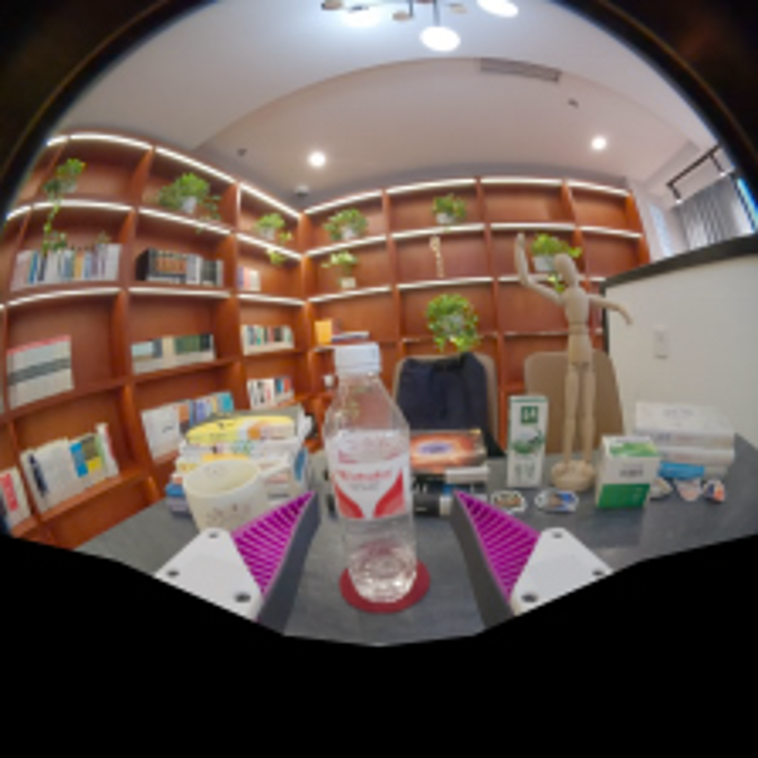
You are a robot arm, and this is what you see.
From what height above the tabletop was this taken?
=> Roughly 23.2 centimeters
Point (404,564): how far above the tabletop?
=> Roughly 5.4 centimeters
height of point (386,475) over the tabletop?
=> Roughly 14.4 centimeters
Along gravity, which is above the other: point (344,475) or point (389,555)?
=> Point (344,475)
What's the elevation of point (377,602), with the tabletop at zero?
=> Roughly 0.0 centimeters
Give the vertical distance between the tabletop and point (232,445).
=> Roughly 8.7 centimeters
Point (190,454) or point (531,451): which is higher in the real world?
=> Point (190,454)
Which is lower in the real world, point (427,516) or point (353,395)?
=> Point (427,516)
